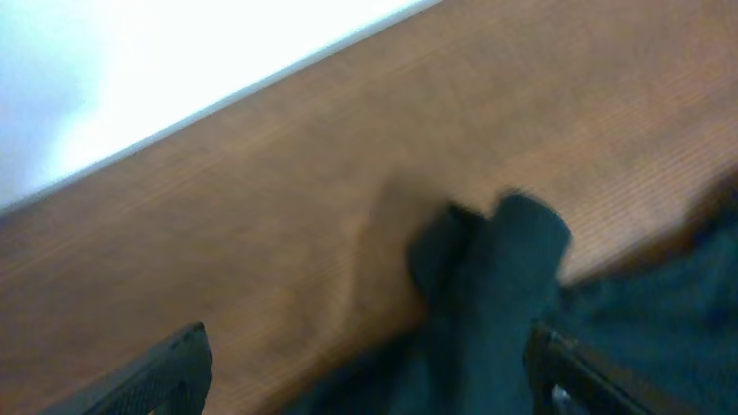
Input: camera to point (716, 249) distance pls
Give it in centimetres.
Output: roughly 14.9 centimetres
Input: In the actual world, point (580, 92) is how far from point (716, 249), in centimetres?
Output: roughly 8.4 centimetres
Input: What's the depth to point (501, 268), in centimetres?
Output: roughly 12.7 centimetres
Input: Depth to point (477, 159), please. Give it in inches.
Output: roughly 6.4 inches
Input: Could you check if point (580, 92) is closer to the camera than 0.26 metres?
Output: yes
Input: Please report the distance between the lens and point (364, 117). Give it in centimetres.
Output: roughly 16.7 centimetres
